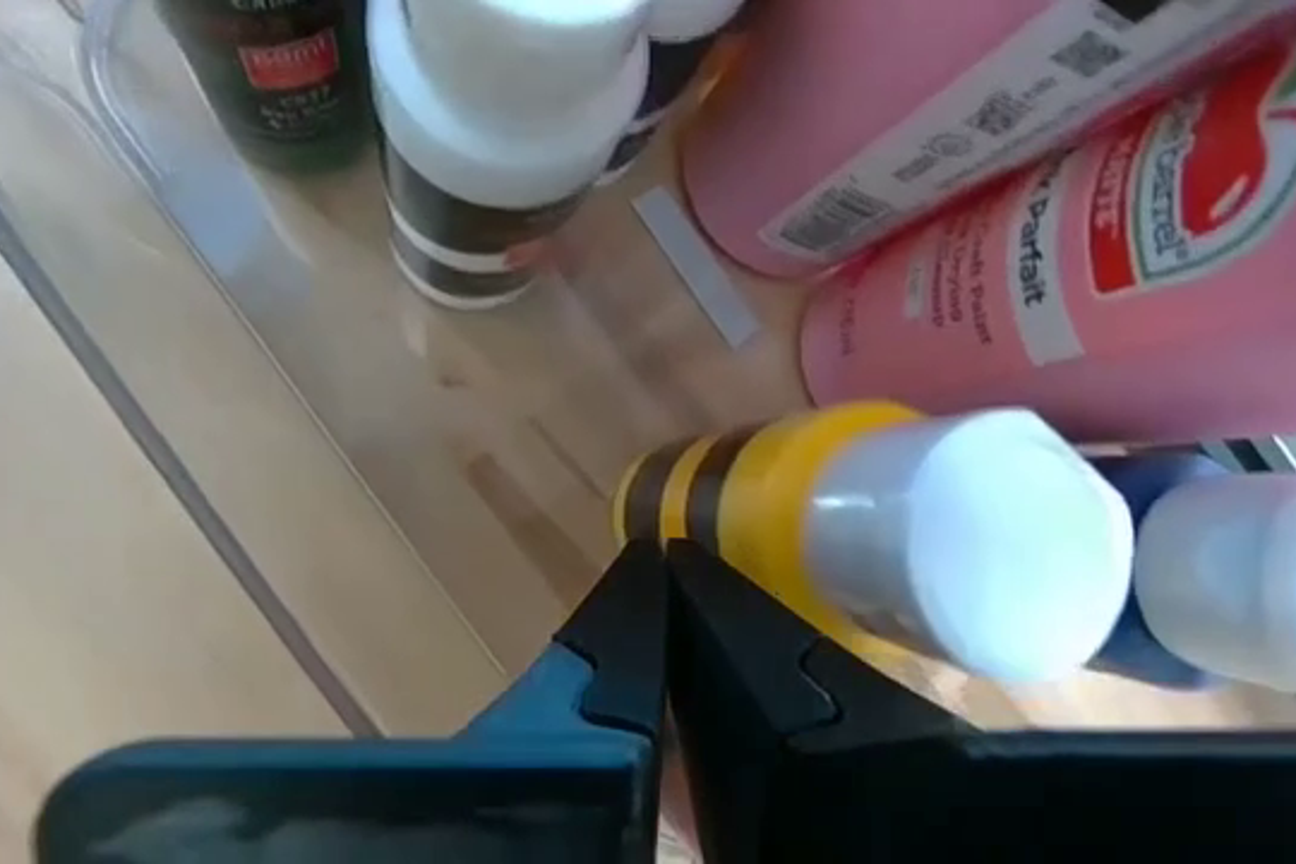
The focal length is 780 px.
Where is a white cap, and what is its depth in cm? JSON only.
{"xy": [970, 524], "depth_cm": 7.8}
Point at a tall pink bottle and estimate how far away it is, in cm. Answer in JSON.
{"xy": [1119, 298], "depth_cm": 9.7}
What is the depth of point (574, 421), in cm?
17.0
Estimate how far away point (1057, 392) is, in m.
0.114
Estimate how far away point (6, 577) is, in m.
0.144
